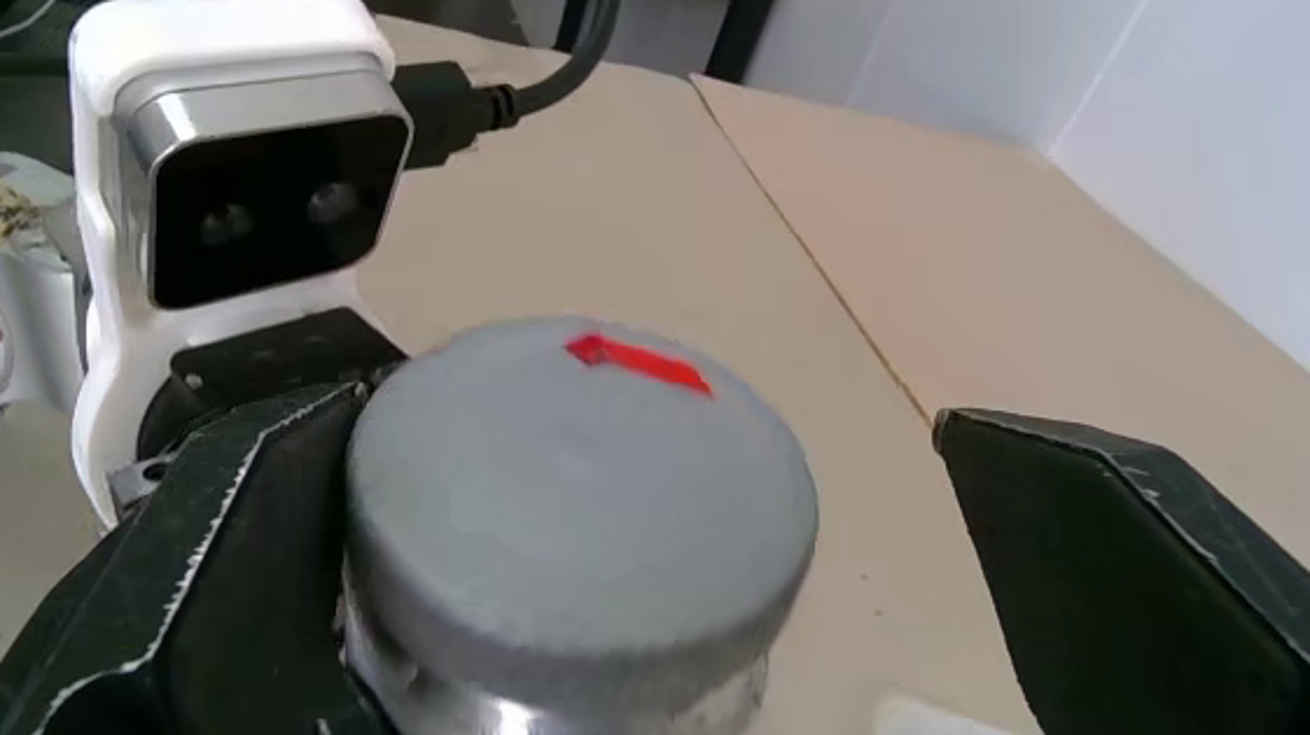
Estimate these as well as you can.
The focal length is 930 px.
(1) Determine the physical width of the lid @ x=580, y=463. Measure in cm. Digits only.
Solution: 4.6
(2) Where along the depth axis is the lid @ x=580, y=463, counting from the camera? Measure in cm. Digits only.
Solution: 8.7
